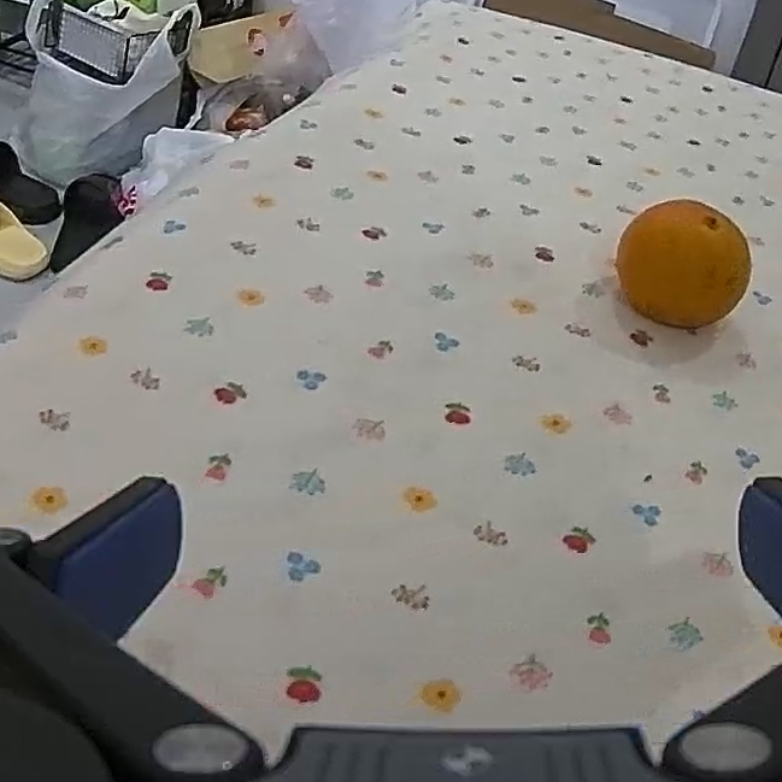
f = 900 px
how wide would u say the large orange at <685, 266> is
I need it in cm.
Approximately 4.3 centimetres.
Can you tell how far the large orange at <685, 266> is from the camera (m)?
Approximately 0.263 metres.
